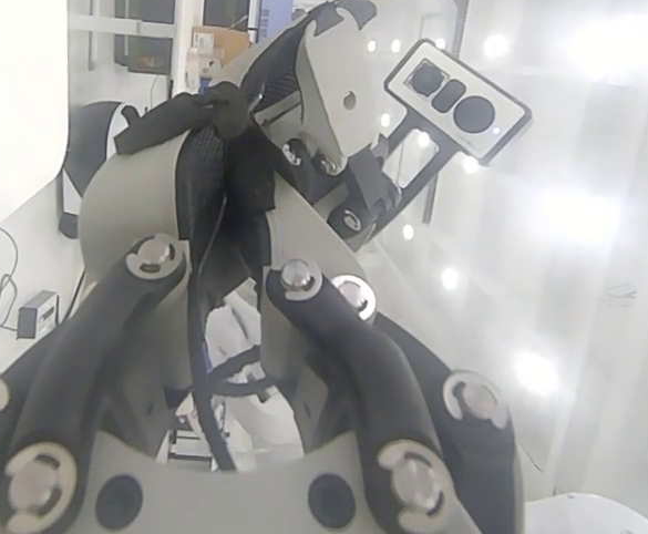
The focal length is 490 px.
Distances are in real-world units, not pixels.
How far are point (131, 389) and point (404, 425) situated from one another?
0.143ft

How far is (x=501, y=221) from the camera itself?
536.5cm

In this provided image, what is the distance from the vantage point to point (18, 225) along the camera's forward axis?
1.822 metres

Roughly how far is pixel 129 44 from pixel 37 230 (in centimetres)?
130.4

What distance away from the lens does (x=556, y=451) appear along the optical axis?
16.954ft

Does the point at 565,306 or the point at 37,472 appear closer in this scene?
the point at 37,472

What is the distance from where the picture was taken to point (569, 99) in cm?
458.8

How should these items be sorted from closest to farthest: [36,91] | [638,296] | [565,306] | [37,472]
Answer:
[37,472], [36,91], [638,296], [565,306]

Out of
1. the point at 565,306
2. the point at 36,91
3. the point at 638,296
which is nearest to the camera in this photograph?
the point at 36,91

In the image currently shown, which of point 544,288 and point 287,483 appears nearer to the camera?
point 287,483

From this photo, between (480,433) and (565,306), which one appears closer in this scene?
(480,433)

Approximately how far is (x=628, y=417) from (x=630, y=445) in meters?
0.206

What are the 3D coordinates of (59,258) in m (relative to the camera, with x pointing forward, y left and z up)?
(2.368, 1.349, 0.045)

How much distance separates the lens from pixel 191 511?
0.068 meters

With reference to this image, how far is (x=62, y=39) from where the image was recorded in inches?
17.82

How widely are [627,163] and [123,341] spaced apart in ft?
16.147

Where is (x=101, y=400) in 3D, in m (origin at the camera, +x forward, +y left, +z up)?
(0.077, 0.034, -0.019)

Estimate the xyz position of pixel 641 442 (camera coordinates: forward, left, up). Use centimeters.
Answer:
(457.8, -227.2, -117.1)

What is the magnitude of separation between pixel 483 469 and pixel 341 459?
0.064ft

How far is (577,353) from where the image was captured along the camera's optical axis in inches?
192.24

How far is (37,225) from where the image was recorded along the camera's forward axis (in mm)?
2009

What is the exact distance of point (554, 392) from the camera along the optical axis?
16.769ft
